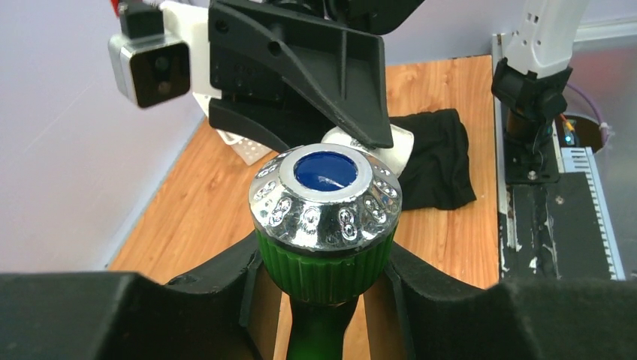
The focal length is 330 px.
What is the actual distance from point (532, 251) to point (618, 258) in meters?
0.090

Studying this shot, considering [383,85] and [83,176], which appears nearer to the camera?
[383,85]

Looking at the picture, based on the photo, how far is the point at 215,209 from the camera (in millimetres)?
656

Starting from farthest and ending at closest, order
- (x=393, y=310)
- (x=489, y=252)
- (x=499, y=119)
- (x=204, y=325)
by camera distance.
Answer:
(x=499, y=119) → (x=489, y=252) → (x=393, y=310) → (x=204, y=325)

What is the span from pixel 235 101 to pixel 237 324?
0.174 metres

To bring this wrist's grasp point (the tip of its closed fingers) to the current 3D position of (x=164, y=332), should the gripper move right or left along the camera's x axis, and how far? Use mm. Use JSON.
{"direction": "left", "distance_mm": 22}

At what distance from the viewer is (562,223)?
43.2 centimetres

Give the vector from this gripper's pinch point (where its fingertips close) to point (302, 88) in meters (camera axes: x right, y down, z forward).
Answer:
(-0.011, -0.068, 0.020)

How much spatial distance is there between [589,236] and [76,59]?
0.898 metres

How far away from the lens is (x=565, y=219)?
0.434 meters

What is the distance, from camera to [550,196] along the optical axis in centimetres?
45.9

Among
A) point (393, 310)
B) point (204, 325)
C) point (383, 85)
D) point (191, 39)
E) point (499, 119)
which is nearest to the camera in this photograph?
point (204, 325)

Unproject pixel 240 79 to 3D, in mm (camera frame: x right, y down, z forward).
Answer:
(-55, -68, 213)

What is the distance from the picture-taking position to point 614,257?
391 millimetres

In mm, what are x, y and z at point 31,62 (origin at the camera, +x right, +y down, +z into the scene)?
(-505, -208, 552)

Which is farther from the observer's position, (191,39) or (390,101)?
(390,101)

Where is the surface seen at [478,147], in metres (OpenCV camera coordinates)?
(0.264, -0.062, 0.551)

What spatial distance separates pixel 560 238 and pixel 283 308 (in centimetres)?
39.5

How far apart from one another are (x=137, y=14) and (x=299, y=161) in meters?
0.176

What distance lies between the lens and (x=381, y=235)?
2.74 inches

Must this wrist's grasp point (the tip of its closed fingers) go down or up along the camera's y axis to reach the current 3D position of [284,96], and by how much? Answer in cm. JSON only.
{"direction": "up", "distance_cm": 7.8}

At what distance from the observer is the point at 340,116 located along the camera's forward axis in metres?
0.160

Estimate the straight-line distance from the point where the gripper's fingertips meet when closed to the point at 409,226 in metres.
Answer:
0.382

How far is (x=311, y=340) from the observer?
92mm

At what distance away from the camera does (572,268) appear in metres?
0.395

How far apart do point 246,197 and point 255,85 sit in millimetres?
458
